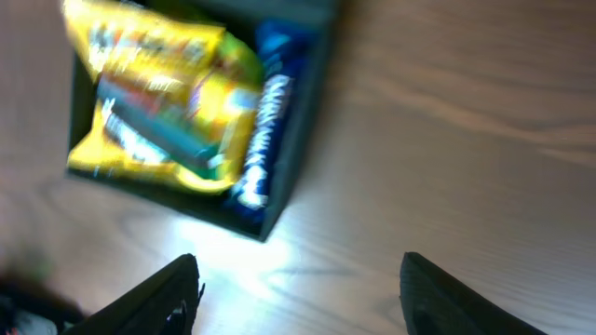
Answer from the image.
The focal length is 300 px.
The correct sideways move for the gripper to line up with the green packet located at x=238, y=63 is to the left.
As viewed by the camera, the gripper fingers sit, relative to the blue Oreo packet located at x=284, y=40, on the right.
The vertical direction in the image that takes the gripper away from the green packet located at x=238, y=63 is down.
